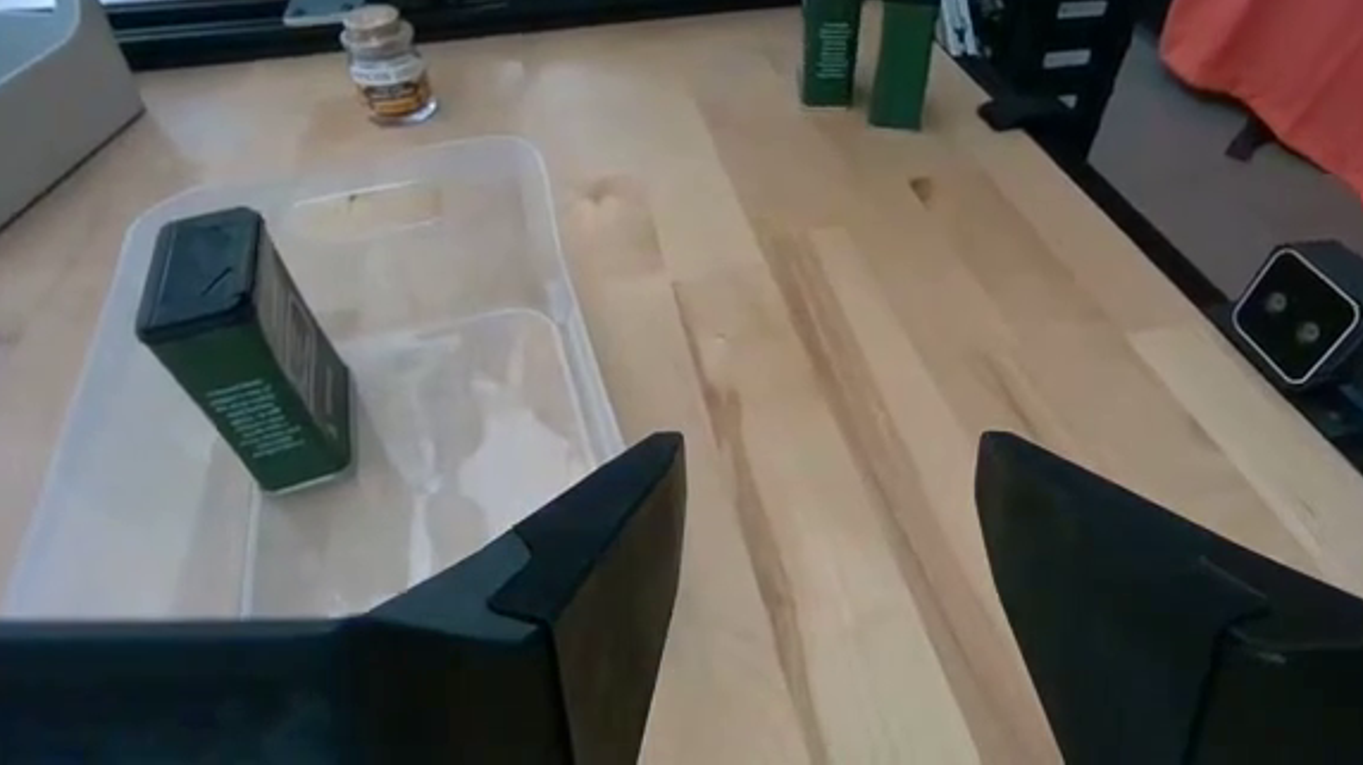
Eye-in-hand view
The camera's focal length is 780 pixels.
Can you estimate how wide the tan-lidded jar located at (387,70) actually is? (Unit: cm) Roughly is fine. The breadth of the tan-lidded jar located at (387,70) is about 4 cm.
How far back from the lens is the tan-lidded jar located at (387,70)? (Unit: cm) Roughly is fine. Looking through the camera, the tan-lidded jar located at (387,70) is about 45 cm away.
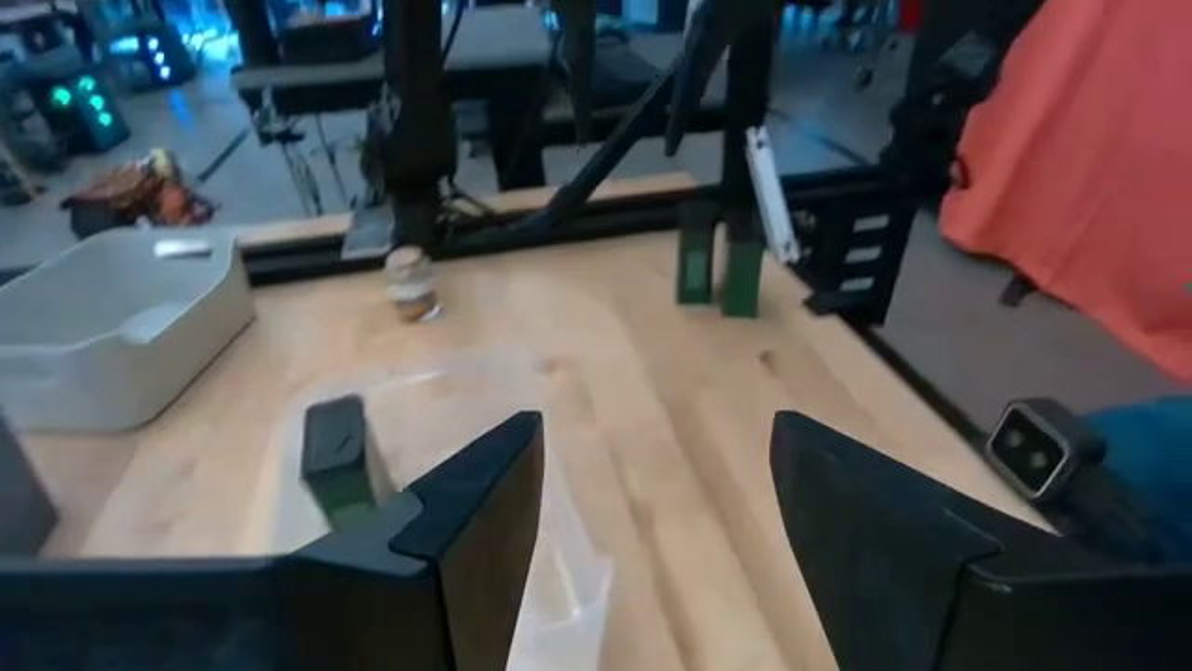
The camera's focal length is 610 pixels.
Can you estimate how wide the jar located at (406,263) actually is? (Unit: cm) Roughly is fine. The breadth of the jar located at (406,263) is about 4 cm.
How far back from the lens is the jar located at (406,263)? (Unit: cm) Roughly is fine. Looking through the camera, the jar located at (406,263) is about 54 cm away.
